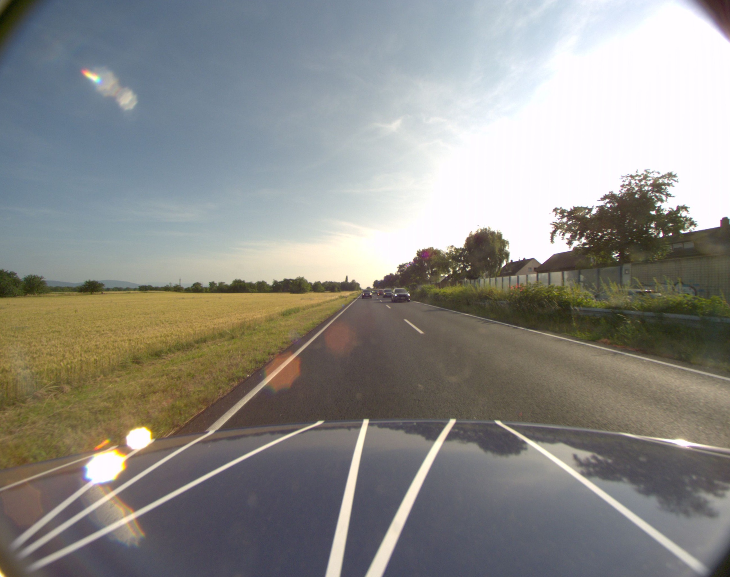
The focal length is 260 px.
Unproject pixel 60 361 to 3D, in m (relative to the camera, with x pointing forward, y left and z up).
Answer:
(6.85, 8.15, -1.87)

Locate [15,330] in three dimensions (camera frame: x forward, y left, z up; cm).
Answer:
(1295, 1775, -199)

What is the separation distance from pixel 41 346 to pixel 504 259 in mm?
58590

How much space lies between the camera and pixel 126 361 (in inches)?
296

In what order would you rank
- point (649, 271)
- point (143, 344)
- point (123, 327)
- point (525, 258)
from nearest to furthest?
point (143, 344) < point (123, 327) < point (649, 271) < point (525, 258)

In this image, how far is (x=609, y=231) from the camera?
26.5m

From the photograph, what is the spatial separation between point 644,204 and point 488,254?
25137mm

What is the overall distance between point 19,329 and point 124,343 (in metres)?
10.2

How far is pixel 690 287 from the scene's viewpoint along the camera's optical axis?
15780 mm

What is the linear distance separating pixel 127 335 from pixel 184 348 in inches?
132

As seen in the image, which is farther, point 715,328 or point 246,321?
point 246,321

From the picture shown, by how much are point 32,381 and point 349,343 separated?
7423mm

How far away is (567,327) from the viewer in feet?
29.9

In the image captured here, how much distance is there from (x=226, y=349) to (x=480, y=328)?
912 cm

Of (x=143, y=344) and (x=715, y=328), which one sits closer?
(x=715, y=328)

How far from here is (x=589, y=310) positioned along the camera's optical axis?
8.83 metres

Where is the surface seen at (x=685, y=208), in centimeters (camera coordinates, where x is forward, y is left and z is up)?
(2412, -3003, 773)

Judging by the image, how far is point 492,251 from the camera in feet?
161

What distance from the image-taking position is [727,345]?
5414 millimetres

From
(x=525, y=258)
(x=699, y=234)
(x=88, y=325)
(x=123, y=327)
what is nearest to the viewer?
(x=123, y=327)

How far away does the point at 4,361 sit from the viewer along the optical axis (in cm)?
712

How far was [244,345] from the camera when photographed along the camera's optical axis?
332 inches
